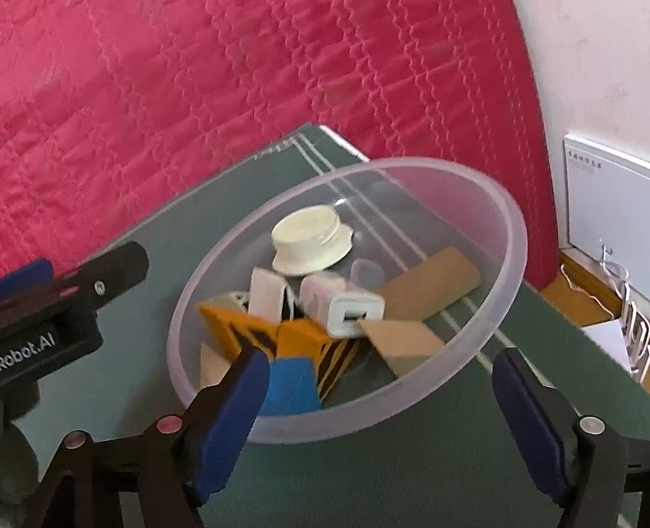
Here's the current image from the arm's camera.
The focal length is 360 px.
Question: I want to know how far pixel x=503, y=298 is from pixel x=378, y=333. Use cm.
Answer: 5.7 cm

Question: Pixel x=605, y=406 or pixel x=559, y=340: which one is farther away from the camera?
Answer: pixel x=559, y=340

Question: The white charger plug near x=352, y=315 and pixel x=559, y=340: distance? Use cm.
Answer: 10.1 cm

Question: what depth is the white charger plug near x=352, y=315 at
Use cm.
Answer: 17.3 cm

